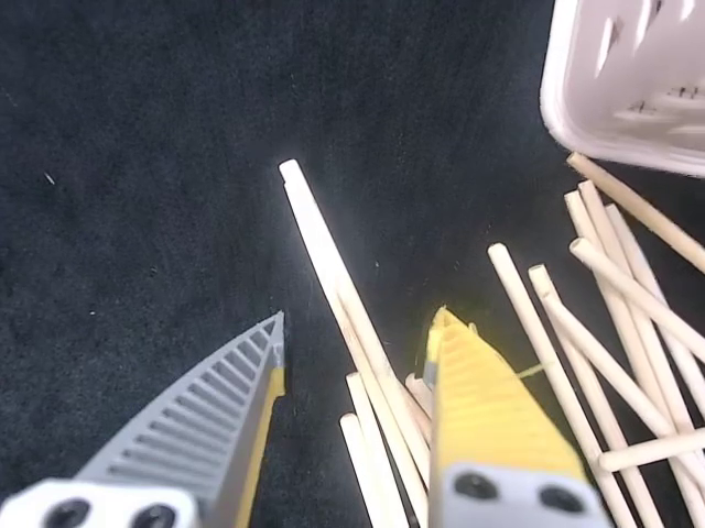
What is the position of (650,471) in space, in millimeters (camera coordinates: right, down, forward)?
(103, 71, 166)

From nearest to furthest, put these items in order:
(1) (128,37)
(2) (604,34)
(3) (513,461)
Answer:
(3) (513,461)
(2) (604,34)
(1) (128,37)

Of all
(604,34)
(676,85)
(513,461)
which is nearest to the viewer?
(513,461)

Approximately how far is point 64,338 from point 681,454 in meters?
0.203

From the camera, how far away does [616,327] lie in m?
0.165

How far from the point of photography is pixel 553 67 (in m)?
0.161

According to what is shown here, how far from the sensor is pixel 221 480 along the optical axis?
0.078 metres

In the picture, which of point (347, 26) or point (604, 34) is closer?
point (604, 34)

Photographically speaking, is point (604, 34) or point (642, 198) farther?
point (642, 198)

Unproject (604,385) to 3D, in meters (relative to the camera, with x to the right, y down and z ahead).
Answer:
(0.087, 0.042, 0.166)

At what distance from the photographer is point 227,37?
161 mm

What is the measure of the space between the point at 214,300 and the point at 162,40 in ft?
0.278

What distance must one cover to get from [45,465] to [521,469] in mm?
147

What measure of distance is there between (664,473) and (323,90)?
170 millimetres

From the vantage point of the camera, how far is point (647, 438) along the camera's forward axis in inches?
6.56

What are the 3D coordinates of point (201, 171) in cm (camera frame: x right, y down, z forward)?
(-4.4, -2.8, 16.1)

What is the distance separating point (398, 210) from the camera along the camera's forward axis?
0.162 m

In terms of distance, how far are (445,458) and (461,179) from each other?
0.095m

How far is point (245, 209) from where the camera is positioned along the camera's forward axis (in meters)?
0.161

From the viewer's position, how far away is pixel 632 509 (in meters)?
0.167

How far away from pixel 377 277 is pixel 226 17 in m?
0.096

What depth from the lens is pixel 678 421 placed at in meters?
0.162

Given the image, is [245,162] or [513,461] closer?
[513,461]
